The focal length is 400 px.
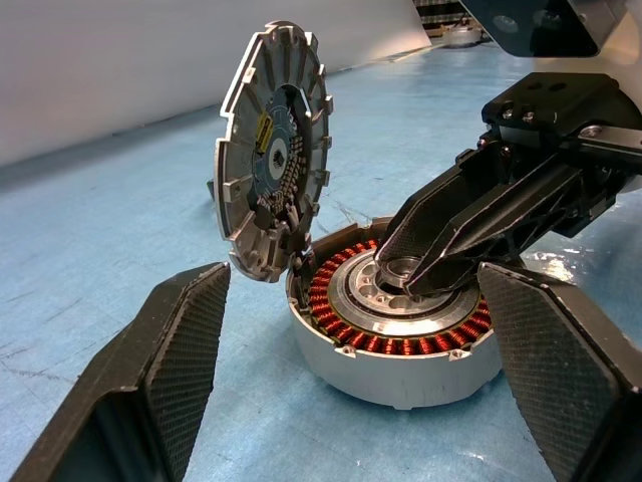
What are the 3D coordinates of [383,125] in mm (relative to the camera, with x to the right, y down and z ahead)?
(72, -135, 449)

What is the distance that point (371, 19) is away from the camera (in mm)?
865

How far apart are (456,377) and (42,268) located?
264mm

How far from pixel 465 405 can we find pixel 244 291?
0.397 ft

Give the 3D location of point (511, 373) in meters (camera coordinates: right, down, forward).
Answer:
(0.042, 0.029, 0.088)

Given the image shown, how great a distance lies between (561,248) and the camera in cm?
21.1

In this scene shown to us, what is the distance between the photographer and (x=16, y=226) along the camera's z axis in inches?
12.82

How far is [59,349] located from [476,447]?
0.613 ft

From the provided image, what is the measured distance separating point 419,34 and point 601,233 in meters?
0.938

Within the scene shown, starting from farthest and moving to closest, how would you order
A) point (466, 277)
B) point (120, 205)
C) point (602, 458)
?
point (120, 205) → point (466, 277) → point (602, 458)

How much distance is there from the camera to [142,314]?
73mm

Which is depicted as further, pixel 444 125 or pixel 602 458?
pixel 444 125

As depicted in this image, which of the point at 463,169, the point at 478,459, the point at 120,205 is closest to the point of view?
the point at 478,459

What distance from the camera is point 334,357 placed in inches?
5.23

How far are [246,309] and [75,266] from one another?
0.450 ft

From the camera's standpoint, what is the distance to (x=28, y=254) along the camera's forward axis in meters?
0.278

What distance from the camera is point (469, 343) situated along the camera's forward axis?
5.05 inches

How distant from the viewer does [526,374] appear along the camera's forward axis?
0.081m

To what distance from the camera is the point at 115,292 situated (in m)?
0.225

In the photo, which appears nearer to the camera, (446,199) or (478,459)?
(478,459)

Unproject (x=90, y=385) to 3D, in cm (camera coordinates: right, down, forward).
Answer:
(-3.5, 2.2, 6.0)

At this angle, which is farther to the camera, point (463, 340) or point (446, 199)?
point (446, 199)

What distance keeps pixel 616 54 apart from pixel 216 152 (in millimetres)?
139
